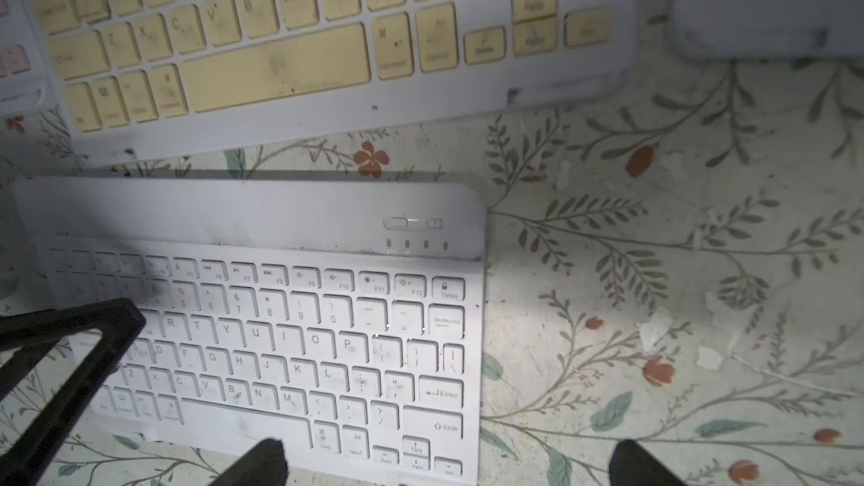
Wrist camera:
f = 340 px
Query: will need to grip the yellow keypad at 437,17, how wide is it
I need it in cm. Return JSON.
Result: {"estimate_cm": 1.4}
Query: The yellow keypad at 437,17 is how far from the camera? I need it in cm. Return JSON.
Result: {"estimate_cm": 11.6}
